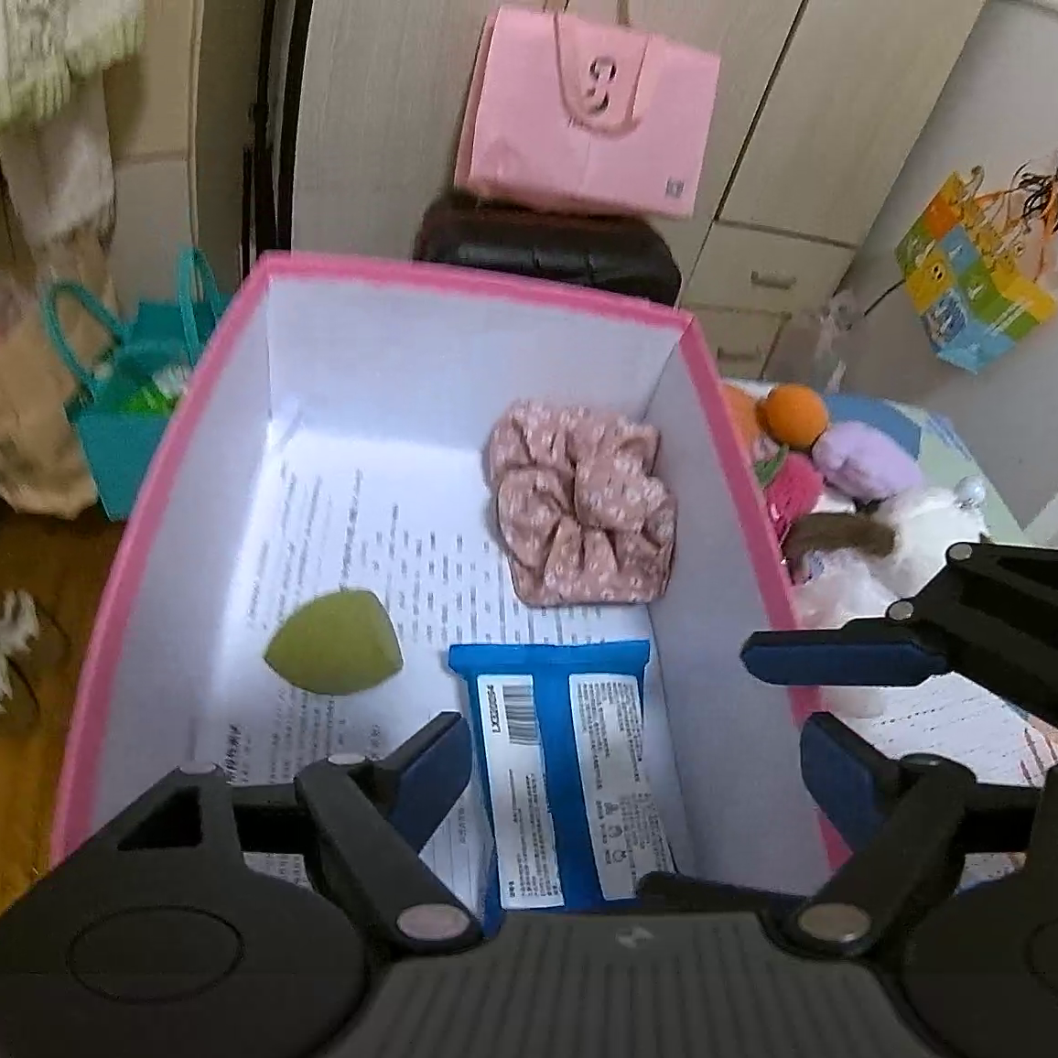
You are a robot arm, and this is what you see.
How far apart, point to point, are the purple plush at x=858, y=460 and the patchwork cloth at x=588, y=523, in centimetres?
It's about 16.7 cm.
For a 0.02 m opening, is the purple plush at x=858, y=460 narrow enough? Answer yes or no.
No.
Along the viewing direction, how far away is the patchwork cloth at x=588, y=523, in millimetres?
Depth: 310 mm.
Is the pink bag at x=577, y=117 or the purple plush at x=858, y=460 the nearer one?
The purple plush is nearer.
